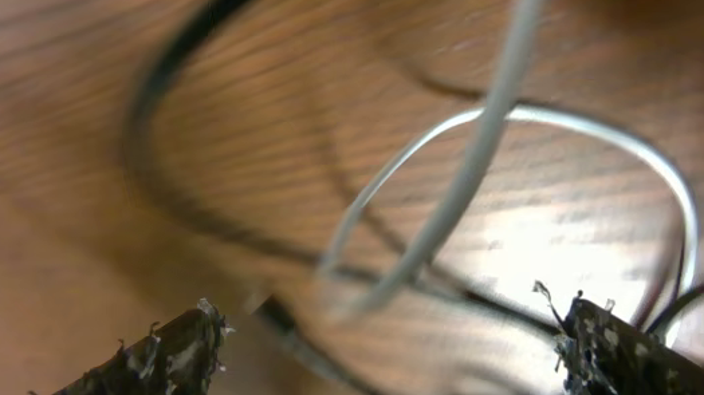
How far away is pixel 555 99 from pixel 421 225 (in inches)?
2.50

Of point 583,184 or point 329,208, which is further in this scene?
point 329,208

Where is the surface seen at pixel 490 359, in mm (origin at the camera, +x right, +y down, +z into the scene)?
(55, 65, 172)

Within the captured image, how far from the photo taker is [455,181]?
0.147m

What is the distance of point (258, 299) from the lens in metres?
0.218

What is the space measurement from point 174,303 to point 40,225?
108 millimetres

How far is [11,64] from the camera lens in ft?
0.747

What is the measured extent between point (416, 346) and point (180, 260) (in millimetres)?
130

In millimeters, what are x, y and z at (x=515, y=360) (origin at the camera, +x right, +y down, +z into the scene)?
(64, 64, 166)

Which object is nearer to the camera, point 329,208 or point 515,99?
point 515,99

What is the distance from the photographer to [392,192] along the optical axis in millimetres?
160

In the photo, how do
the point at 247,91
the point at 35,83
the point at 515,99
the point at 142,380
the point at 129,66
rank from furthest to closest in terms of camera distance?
the point at 35,83, the point at 129,66, the point at 247,91, the point at 515,99, the point at 142,380

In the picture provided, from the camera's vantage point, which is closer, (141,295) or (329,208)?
(329,208)

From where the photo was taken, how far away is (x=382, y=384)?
8.07 inches

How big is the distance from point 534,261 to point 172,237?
0.573ft

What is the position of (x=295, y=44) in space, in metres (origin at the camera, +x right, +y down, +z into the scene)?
(-0.019, -0.054, 0.152)

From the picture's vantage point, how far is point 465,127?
138mm

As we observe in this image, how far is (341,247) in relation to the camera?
0.181 m

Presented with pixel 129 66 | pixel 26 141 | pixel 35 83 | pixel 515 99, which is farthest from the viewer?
pixel 26 141

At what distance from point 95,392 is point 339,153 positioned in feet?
0.368

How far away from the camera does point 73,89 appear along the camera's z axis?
214 mm

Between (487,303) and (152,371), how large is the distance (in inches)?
4.74

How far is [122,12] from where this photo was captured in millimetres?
181
